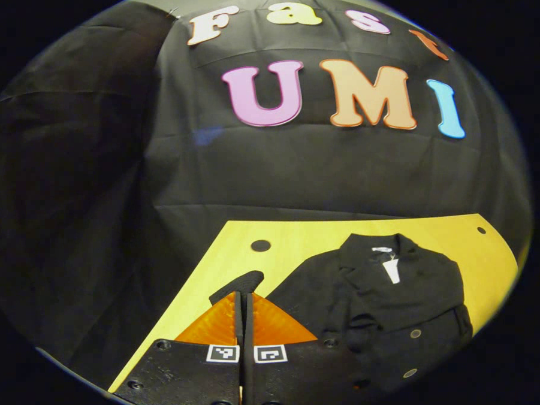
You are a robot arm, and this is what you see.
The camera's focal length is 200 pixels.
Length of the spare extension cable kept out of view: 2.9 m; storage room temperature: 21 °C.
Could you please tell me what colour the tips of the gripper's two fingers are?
The tips of the gripper's fingers are orange.

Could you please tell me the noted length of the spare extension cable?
2.9 m

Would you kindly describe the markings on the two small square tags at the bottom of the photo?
Black-and-white blocky marker patterns

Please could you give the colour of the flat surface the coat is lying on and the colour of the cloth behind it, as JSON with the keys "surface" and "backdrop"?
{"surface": "yellow", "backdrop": "black"}

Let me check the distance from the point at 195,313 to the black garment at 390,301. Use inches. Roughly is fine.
Around 13in.

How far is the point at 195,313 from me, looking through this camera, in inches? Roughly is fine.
Around 10in.

